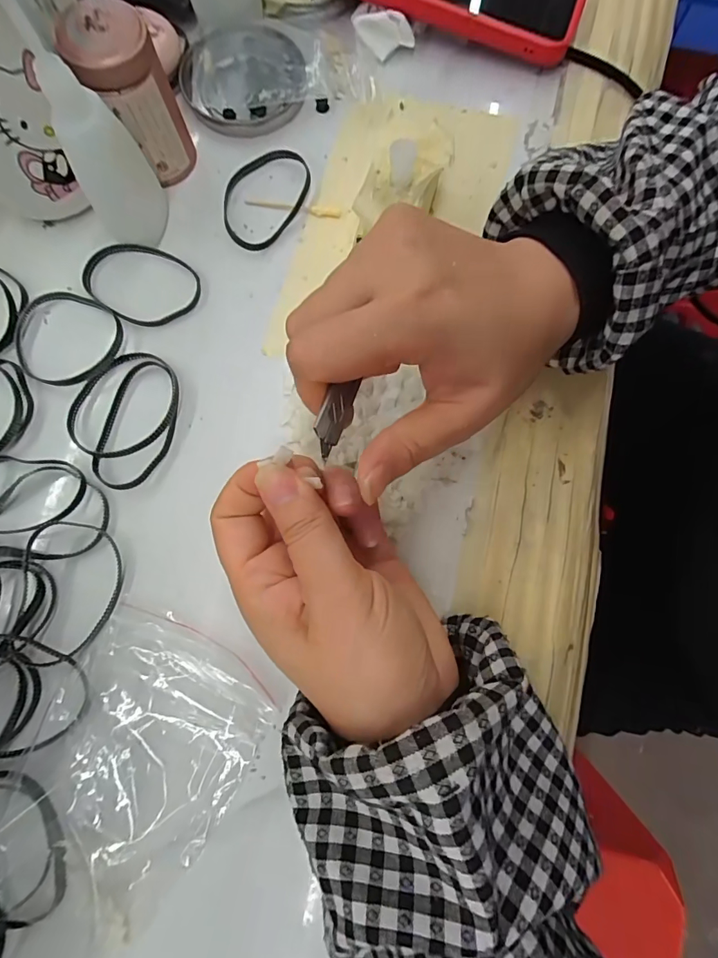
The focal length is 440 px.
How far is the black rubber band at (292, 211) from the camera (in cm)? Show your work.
Edges: (267, 152), (267, 248)
Real size ≈ 6.0 cm
Apparent size = 248 - 152 = 96 px
Depth = focal length · real size / apparent size = 440 · 6.0 / 96 = 27.5 cm
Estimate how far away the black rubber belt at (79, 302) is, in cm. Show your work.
Edges: (14, 339), (124, 339)
Real size ≈ 6.3 cm
Apparent size = 124 - 14 = 110 px
Depth = focal length · real size / apparent size = 440 · 6.3 / 110 = 25.2 cm
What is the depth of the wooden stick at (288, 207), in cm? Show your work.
Edges: (245, 203), (342, 214)
Real size ≈ 6.0 cm
Apparent size = √((342 - 245)² + (214 - 203)²) = 98 px
Depth = focal length · real size / apparent size = 440 · 6.0 / 98 = 26.9 cm
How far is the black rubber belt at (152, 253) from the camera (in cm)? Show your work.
Edges: (82, 285), (201, 285)
Real size ≈ 7.0 cm
Apparent size = 201 - 82 = 119 px
Depth = focal length · real size / apparent size = 440 · 7.0 / 119 = 25.9 cm
